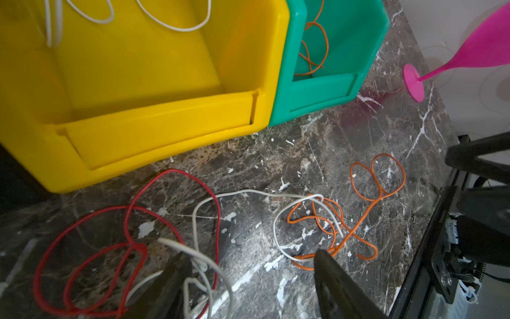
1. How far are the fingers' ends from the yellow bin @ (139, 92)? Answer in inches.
4.9
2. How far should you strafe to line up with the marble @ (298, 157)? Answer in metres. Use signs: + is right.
0.046
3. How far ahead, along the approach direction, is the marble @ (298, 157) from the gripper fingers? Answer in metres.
0.100
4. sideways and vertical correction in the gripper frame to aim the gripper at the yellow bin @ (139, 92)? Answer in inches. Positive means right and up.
-3.1, 2.8
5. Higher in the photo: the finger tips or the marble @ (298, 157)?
the marble @ (298, 157)
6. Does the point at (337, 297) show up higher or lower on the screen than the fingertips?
lower
